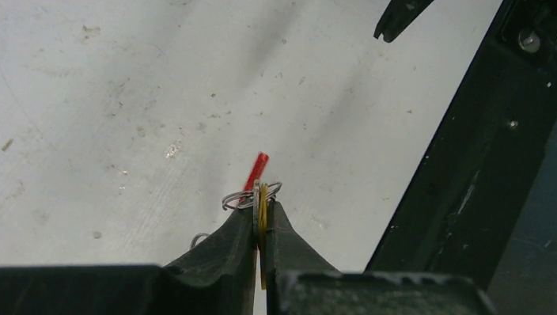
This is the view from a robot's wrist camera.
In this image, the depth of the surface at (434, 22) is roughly 0.400 m.
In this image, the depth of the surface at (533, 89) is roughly 0.415 m.
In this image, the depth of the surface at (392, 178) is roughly 0.366 m.
